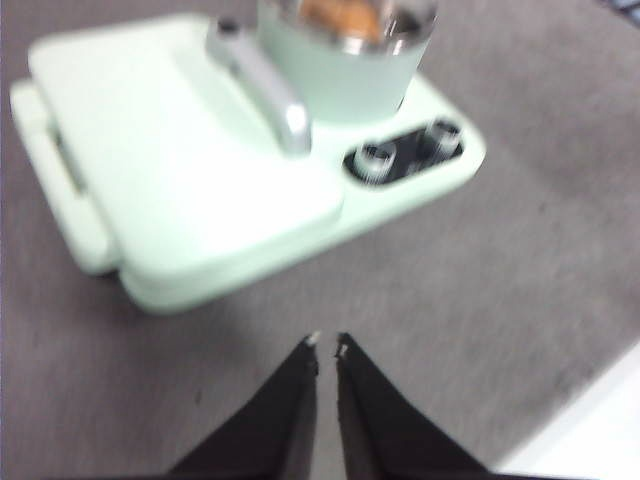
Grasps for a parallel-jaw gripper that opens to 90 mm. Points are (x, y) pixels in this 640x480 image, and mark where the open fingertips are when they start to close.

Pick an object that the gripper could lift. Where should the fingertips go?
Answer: [[237, 129], [311, 100]]

